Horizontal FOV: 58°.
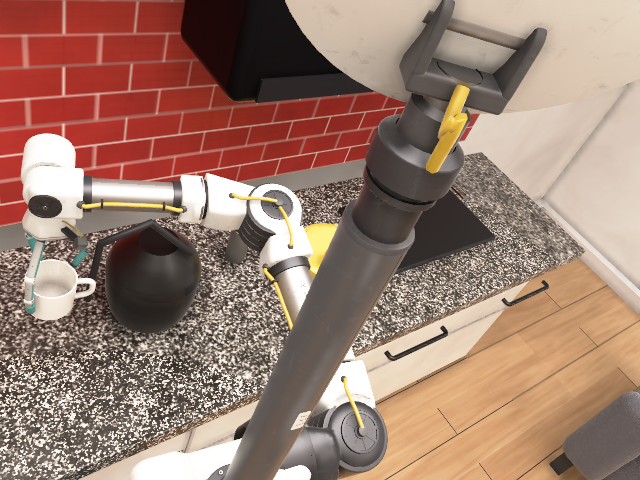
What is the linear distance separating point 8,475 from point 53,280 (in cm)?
37.1

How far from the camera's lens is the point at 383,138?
345 mm

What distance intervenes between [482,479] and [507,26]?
2.491 metres

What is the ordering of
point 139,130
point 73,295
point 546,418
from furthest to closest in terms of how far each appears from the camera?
point 546,418
point 139,130
point 73,295

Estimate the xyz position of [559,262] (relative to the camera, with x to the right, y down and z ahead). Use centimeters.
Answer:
(86.9, 8.2, 211.5)

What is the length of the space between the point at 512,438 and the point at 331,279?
8.324 ft

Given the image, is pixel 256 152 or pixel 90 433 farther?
pixel 256 152

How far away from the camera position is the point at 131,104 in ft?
4.645

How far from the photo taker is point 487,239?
6.685 feet

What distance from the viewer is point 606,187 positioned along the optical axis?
3.631 metres

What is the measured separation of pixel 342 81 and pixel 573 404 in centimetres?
236.0

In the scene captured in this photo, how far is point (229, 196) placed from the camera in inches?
38.11

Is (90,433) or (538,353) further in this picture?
(538,353)

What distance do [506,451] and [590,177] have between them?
1954 millimetres

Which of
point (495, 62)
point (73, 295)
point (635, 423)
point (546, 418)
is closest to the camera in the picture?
point (495, 62)

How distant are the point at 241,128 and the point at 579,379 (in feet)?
7.618

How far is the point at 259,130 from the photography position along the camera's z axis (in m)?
1.736

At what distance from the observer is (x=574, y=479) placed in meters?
2.589

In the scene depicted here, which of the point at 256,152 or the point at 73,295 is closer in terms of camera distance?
the point at 73,295

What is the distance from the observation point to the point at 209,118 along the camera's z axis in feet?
5.217

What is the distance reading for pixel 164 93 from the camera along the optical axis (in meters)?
1.446

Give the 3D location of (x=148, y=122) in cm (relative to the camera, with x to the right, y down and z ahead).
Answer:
(-43.7, -29.9, 148.4)

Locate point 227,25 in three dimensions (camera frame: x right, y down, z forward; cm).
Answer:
(-16.9, -39.3, 106.8)
